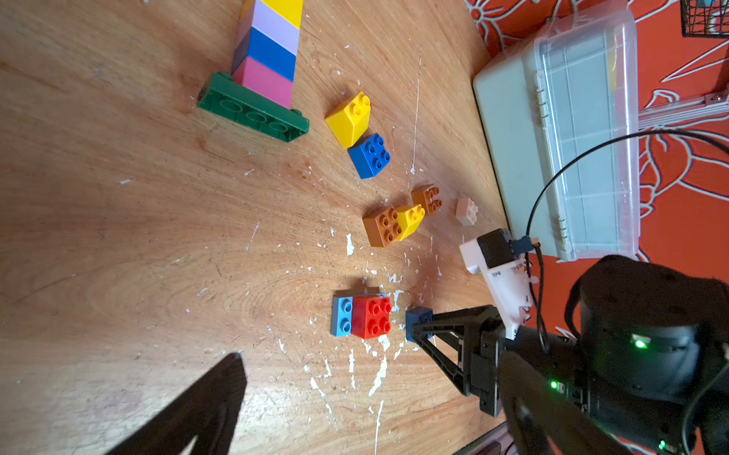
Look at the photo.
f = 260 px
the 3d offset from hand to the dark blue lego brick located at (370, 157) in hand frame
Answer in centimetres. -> 0.3 cm to the right, 2.7 cm up and 18.8 cm forward in the hand's frame.
